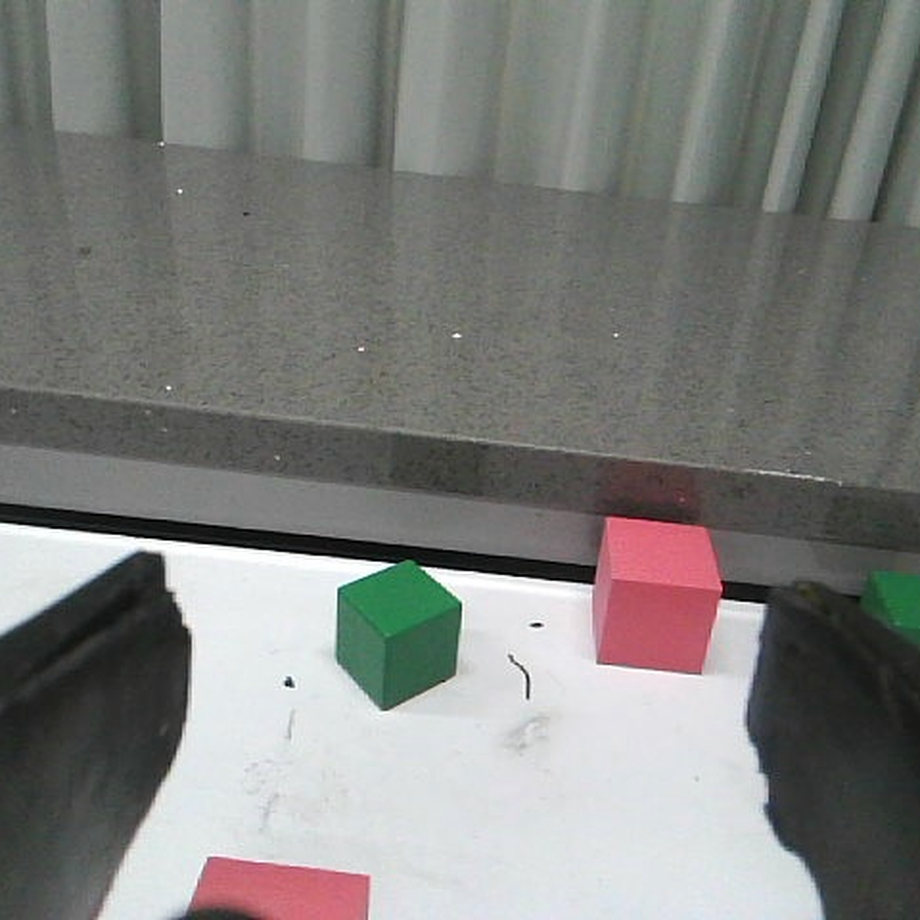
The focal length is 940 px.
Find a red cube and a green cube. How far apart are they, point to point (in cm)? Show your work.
Red cube: pixel (658, 591), depth ≈ 50.4 cm
Green cube: pixel (397, 631), depth ≈ 46.7 cm
Offset across the image ≈ 13.7 cm
Depth offset = 50.4 − 46.7 = 3.7 cm
Total distance = √(offset across the image² + depth offset²) = √(13.7² + 3.7²) = 14.2 cm
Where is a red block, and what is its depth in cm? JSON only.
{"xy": [280, 890], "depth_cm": 32.6}
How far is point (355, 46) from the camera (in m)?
1.088
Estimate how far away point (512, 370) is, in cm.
64.4
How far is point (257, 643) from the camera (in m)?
0.521
